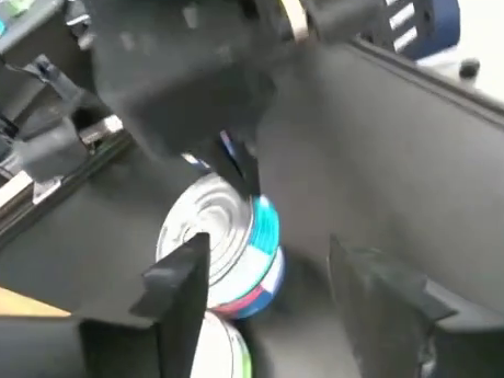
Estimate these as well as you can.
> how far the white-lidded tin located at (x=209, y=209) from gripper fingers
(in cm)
13.8 cm
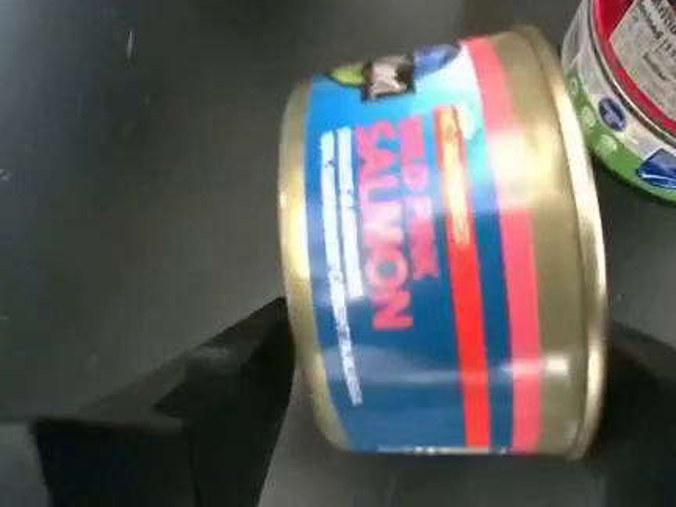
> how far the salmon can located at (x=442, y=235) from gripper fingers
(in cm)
4.4 cm
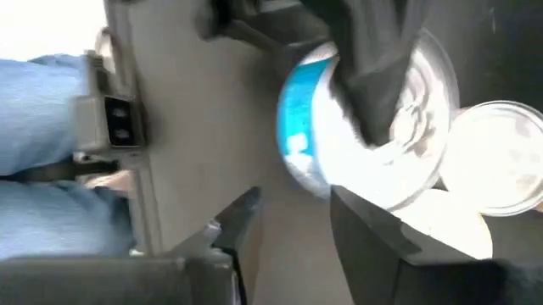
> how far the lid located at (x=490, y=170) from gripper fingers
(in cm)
18.1 cm
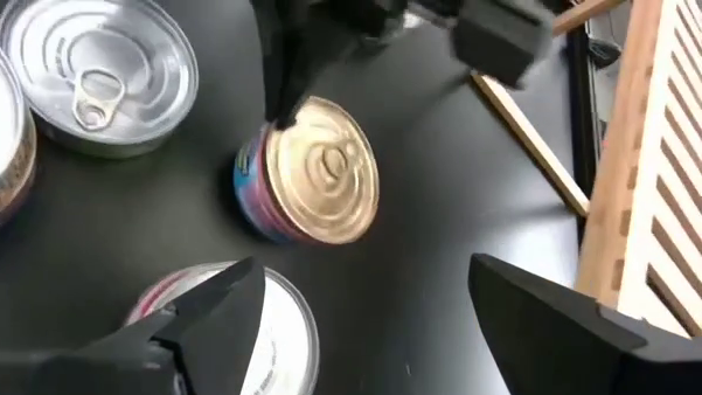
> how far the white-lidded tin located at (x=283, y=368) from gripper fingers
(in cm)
9.5 cm
